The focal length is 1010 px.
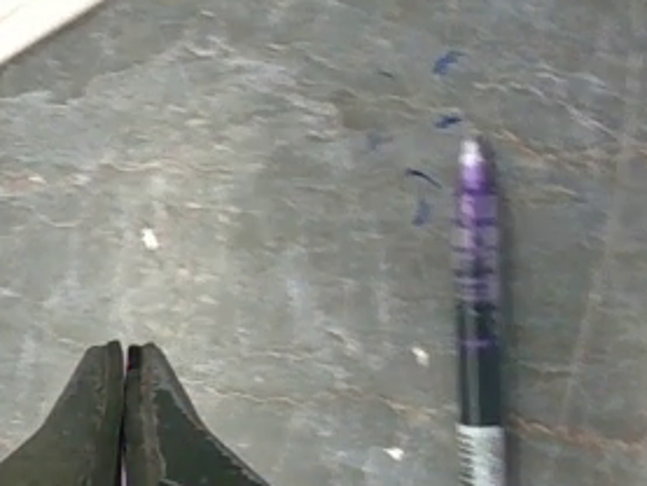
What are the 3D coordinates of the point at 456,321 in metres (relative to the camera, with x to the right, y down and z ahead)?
(0.028, 0.017, 0.234)

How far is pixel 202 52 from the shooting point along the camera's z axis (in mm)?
250

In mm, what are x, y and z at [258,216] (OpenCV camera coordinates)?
(-17, -7, 249)

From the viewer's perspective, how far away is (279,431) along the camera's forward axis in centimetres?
25.0

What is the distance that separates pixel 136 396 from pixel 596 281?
141 mm

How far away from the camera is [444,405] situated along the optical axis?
24.2cm

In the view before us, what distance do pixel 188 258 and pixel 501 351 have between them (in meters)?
0.078

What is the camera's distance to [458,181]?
0.780 ft

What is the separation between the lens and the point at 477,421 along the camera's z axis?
0.231m

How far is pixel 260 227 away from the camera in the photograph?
249 mm

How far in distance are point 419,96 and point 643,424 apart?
0.086 m

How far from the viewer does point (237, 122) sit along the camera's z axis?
249mm

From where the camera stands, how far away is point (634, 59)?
0.229 m

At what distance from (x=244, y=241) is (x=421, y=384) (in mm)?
54

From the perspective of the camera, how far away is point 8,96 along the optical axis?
26.2cm

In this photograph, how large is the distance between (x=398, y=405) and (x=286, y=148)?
0.066 metres

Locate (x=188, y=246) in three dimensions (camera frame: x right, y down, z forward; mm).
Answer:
(-35, 1, 253)

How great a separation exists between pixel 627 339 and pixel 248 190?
0.298 ft
